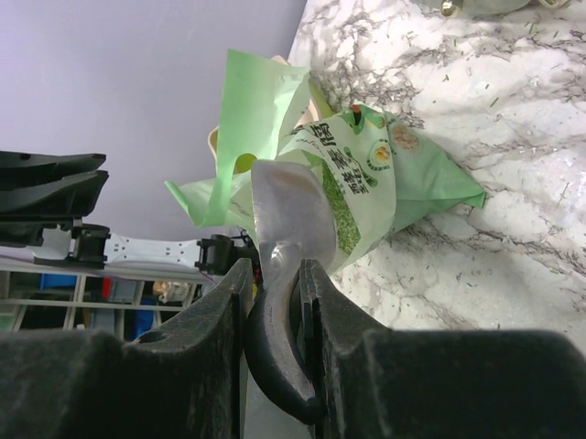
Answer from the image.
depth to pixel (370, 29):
61.7 centimeters
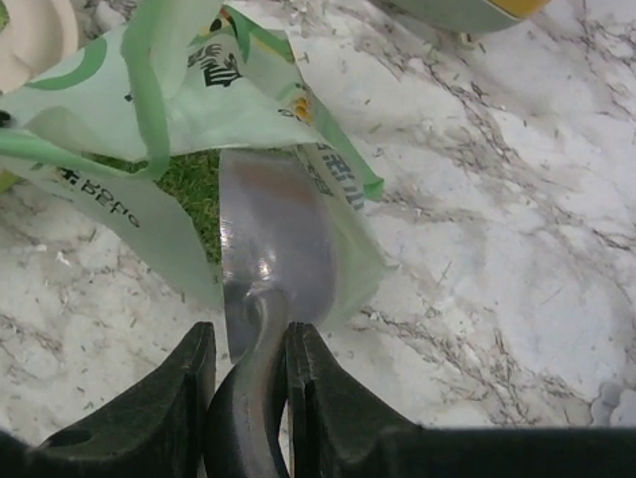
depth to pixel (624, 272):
42.6 centimeters
